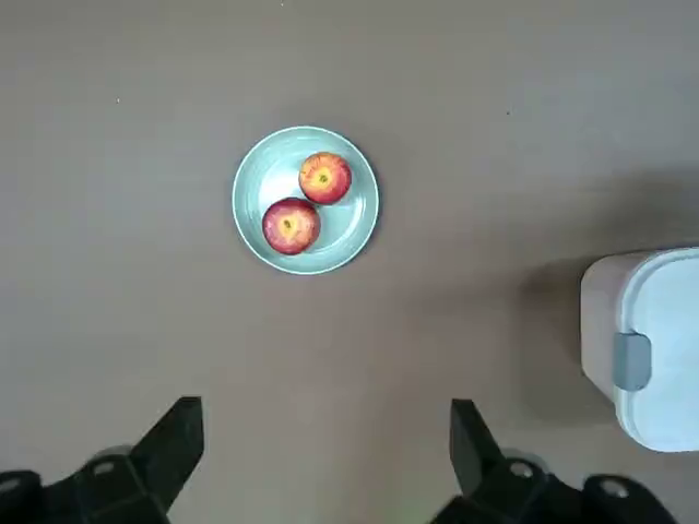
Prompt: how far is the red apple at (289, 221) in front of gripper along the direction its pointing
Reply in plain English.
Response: The red apple at (289, 221) lies ahead of the gripper tips, along the gripper axis, by 392mm.

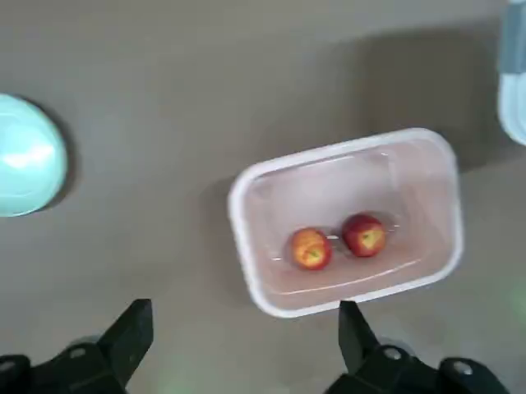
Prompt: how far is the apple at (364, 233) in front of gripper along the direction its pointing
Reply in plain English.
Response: The apple at (364, 233) lies ahead of the gripper tips, along the gripper axis, by 378mm.

